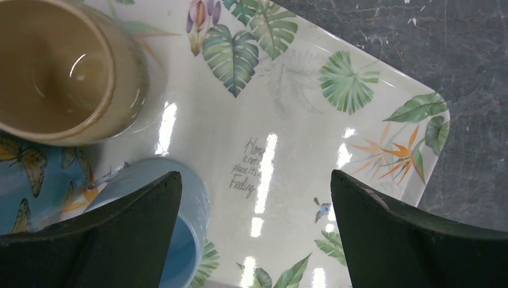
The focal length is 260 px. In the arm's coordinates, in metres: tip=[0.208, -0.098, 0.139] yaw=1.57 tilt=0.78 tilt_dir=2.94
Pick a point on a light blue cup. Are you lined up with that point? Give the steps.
Light blue cup: at (142, 172)
Spot straight below the gripper: (232, 149)
Error right in the image: about -0.082 m
Error up in the image: about -0.013 m
Image right, in the arm's axes = (cos(yaw), sin(yaw)) = (cos(1.57), sin(1.57)) = (0.001, 1.000)
Image up, in the arm's axes = (-sin(yaw), cos(yaw)) = (-1.000, 0.001)
Move = error right * image right + error up * image up = -0.082 * (0.001, 1.000) + (-0.013) * (-1.000, 0.001) = (0.013, -0.082) m
Target = tip + move = (0.208, -0.098) + (0.013, -0.082) = (0.221, -0.180) m
Distance to move = sqrt(0.013^2 + (-0.082)^2) = 0.083 m
Lined up (within 0.02 m)? 0.083 >= 0.02, so no
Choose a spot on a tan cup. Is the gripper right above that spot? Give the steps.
Tan cup: at (75, 74)
Spot straight below the gripper: (232, 149)
Error right in the image: about -0.139 m
Error up in the image: about 0.072 m
Image right, in the arm's axes = (cos(yaw), sin(yaw)) = (cos(1.57), sin(1.57)) = (0.001, 1.000)
Image up, in the arm's axes = (-sin(yaw), cos(yaw)) = (-1.000, 0.001)
Move = error right * image right + error up * image up = -0.139 * (0.001, 1.000) + 0.072 * (-1.000, 0.001) = (-0.072, -0.139) m
Target = tip + move = (0.208, -0.098) + (-0.072, -0.139) = (0.136, -0.237) m
Distance to move = sqrt((-0.072)^2 + (-0.139)^2) = 0.157 m
Lined up (within 0.02 m)? 0.157 >= 0.02, so no
